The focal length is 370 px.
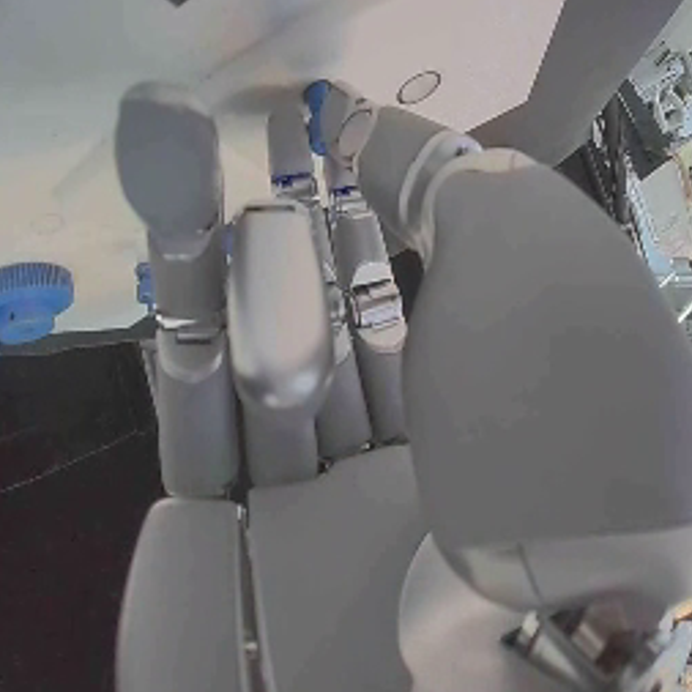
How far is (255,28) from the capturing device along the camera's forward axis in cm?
9.0

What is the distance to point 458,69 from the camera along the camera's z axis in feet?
0.486

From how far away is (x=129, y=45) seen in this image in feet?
0.261

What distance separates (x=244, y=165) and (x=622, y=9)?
23.2 cm

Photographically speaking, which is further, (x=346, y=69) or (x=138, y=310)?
(x=138, y=310)

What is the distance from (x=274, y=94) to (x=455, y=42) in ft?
0.258

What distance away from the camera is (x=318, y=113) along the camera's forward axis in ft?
0.393

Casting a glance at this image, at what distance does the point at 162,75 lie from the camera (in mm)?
95

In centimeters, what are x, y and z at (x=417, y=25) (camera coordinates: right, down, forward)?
(2.2, -9.2, 10.9)

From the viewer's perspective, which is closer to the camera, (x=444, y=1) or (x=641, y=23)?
(x=444, y=1)

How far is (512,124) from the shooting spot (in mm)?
259

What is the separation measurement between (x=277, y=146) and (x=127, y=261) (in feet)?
0.463

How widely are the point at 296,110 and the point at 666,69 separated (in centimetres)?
410.3

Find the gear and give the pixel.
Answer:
(20, 302)

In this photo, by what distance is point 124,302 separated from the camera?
0.913 ft

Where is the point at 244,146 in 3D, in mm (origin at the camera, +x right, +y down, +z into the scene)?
(-45, -63, 144)

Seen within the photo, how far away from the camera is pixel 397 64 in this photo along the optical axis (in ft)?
0.417
